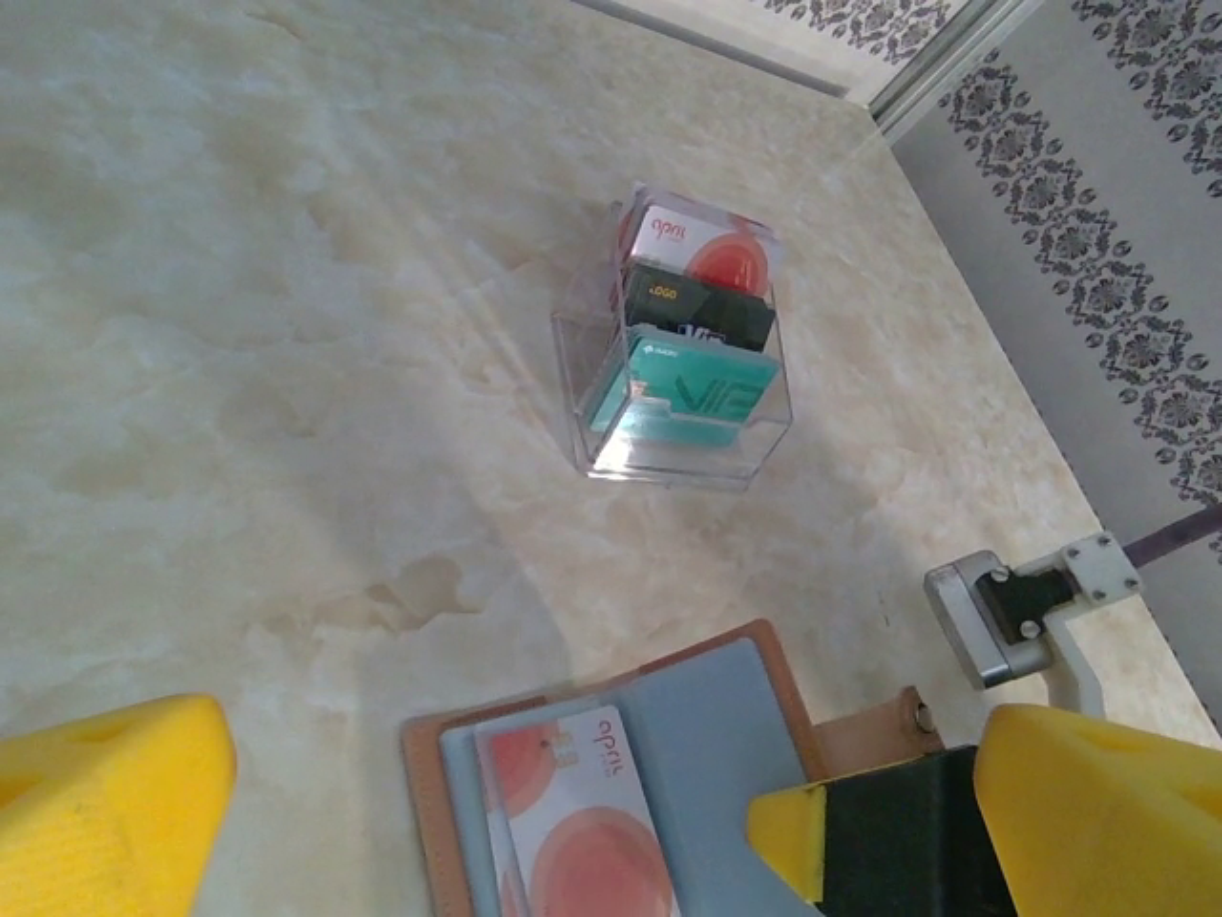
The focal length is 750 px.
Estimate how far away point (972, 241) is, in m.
0.767
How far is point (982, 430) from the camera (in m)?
0.583
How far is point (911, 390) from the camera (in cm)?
55.4
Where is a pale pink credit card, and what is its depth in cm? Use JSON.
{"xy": [587, 851], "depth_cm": 25.9}
